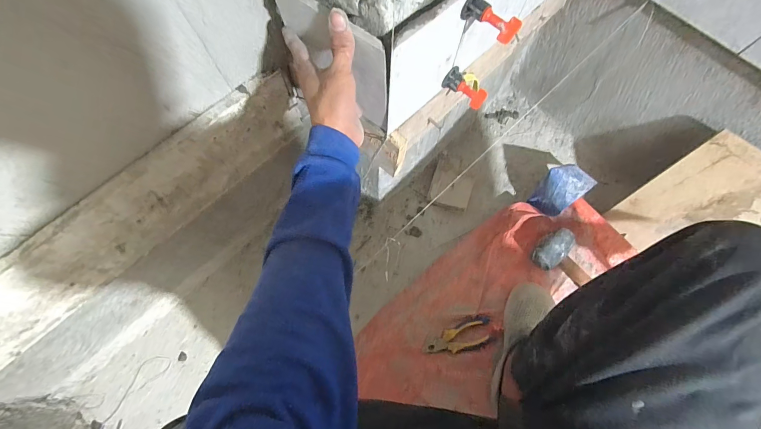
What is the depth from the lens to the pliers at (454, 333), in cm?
72.5
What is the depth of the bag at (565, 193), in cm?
77.2
